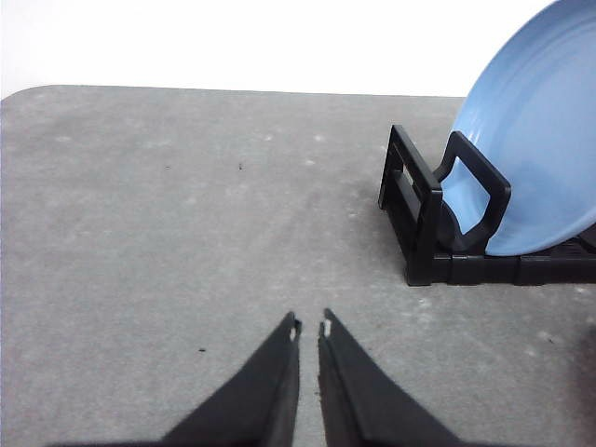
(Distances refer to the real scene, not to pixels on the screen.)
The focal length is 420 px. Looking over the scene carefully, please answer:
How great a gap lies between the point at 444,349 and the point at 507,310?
0.214ft

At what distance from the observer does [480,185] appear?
1.143 ft

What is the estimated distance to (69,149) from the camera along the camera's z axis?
480 mm

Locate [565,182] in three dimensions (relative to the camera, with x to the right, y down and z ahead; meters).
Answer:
(0.173, -0.027, 0.289)

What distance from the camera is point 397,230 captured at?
1.196ft

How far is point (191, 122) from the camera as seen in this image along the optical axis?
569 millimetres

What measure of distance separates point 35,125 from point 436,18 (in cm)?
58.1

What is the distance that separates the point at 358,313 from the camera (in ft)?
0.935

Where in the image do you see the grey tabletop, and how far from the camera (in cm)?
(168, 233), 35.2 cm

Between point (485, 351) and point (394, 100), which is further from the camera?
point (394, 100)

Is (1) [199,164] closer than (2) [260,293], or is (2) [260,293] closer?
(2) [260,293]

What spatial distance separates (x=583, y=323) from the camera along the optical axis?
0.947 feet

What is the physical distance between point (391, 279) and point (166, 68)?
0.541 metres

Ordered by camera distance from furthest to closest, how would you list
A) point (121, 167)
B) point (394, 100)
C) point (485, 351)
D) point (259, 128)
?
point (394, 100), point (259, 128), point (121, 167), point (485, 351)

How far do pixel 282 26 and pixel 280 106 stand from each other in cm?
12.2

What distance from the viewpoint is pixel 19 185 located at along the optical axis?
407 mm

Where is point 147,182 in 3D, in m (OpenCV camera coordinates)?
(-0.163, -0.041, 0.425)

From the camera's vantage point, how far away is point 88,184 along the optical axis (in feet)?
1.360
